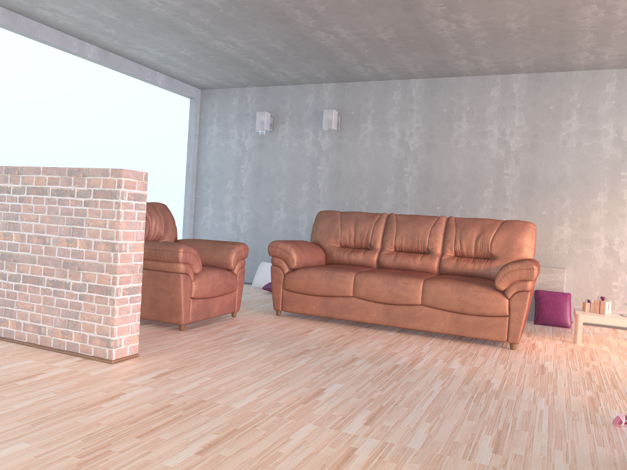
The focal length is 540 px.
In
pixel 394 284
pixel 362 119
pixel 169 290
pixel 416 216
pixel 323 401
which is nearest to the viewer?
pixel 323 401

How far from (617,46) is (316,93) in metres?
3.15

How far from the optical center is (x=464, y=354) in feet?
12.2

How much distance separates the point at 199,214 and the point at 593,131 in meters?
4.66

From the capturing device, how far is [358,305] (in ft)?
14.4

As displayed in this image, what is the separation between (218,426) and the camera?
216 cm

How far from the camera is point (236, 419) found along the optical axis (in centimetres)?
225

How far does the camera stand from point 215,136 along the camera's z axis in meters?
7.02

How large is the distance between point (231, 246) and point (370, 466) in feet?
9.18

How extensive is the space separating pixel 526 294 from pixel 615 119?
2.43 meters

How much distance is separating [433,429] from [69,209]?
7.41 ft

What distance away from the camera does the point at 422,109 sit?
5930mm

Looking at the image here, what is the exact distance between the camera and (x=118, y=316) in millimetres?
2958

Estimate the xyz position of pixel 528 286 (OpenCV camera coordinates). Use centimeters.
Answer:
(153, 37, 386)

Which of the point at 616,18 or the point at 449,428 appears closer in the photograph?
the point at 449,428

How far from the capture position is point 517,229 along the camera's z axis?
462 cm

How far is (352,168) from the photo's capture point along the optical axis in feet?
20.5

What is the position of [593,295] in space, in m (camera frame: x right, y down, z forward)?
(2.70, 0.59, 5.25)

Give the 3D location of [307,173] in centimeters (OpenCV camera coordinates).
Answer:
(-8, -74, 649)

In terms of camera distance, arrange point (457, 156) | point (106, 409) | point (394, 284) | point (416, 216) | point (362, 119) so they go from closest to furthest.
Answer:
point (106, 409)
point (394, 284)
point (416, 216)
point (457, 156)
point (362, 119)

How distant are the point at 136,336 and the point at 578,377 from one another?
8.62ft

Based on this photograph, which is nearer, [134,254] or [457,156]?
[134,254]

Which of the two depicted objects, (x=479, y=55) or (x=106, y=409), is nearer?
(x=106, y=409)
